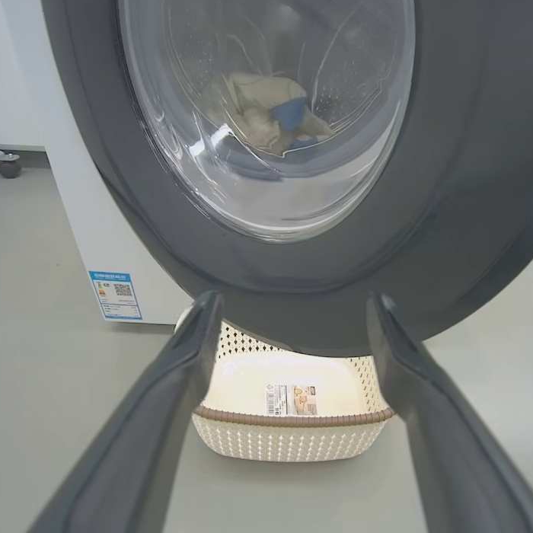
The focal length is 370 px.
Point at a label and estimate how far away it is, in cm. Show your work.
Position in the image: (292, 398)
Opposite edges: (266, 400), (315, 400)
Size in the image = 315 - 266 = 49 px
True size ≈ 7.6 cm
Depth = focal length * true size / size in the image = 370 * 7.6 / 49 = 57.4 cm
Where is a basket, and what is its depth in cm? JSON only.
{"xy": [251, 435], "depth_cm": 40.7}
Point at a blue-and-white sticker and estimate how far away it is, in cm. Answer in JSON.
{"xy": [113, 282], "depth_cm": 59.1}
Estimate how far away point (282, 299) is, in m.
0.322
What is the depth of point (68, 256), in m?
0.837
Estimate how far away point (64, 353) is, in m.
0.625
